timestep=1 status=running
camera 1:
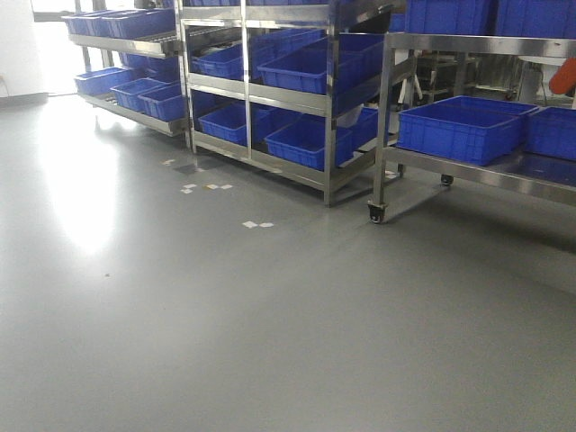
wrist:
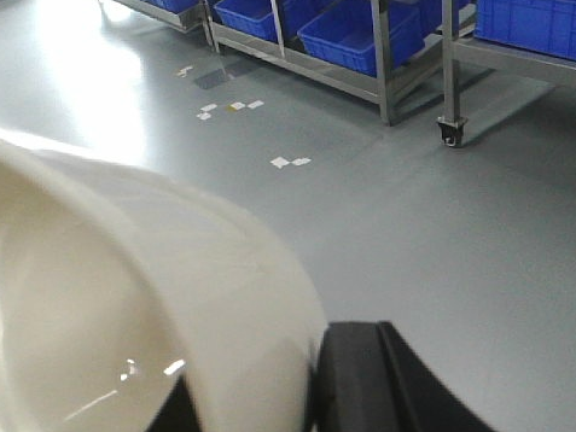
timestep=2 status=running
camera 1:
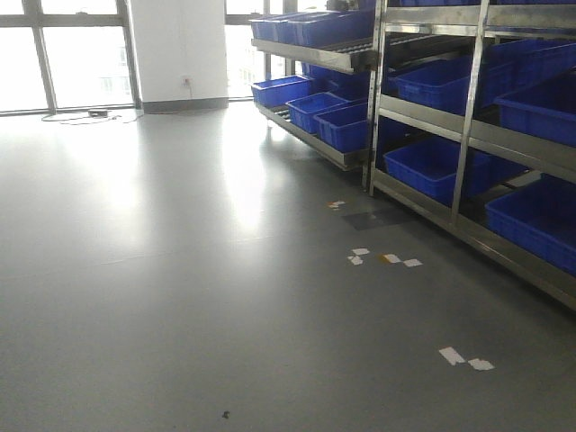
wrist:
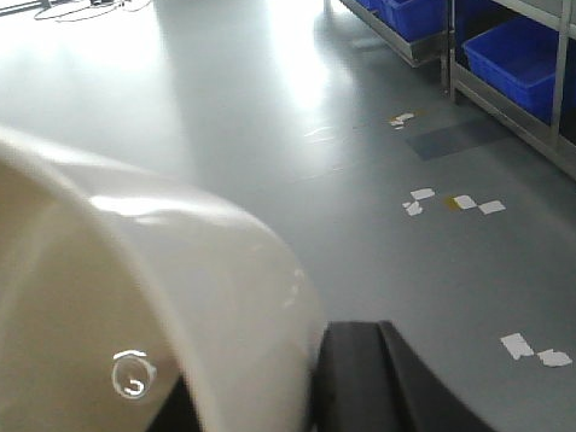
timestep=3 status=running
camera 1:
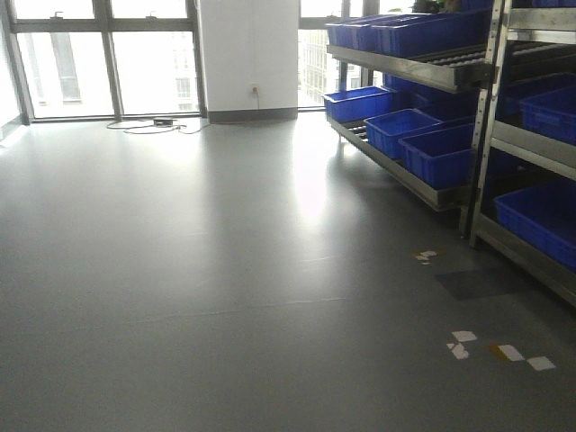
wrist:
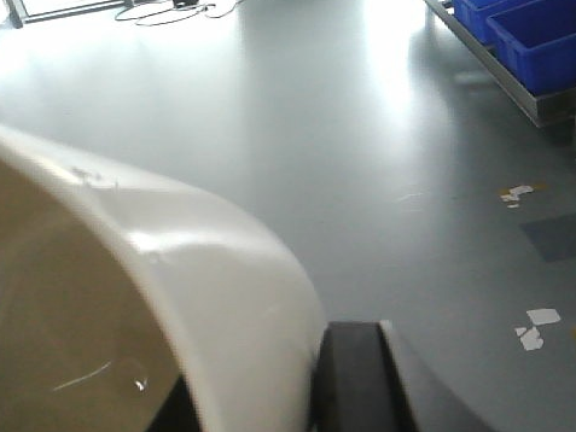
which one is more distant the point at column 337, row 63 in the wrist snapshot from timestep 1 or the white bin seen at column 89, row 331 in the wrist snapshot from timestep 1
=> The point at column 337, row 63 in the wrist snapshot from timestep 1
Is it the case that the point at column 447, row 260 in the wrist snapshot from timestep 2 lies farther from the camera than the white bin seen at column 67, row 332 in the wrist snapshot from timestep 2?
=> Yes
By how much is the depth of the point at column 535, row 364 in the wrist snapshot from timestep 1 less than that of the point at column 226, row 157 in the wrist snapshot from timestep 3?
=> 1.03m
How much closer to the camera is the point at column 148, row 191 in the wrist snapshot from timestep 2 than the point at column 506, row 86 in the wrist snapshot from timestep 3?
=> 1.89m
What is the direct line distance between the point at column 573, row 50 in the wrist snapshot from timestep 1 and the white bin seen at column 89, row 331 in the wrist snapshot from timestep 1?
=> Approx. 1.69m
